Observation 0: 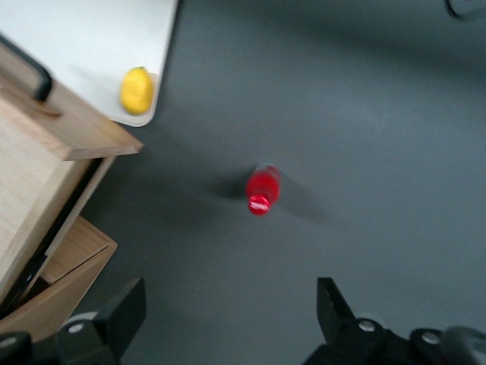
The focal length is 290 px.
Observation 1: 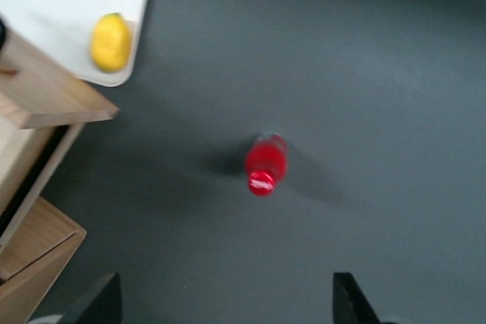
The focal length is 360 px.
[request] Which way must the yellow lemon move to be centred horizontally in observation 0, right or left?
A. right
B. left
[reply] A
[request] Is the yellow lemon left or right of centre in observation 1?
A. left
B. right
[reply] A
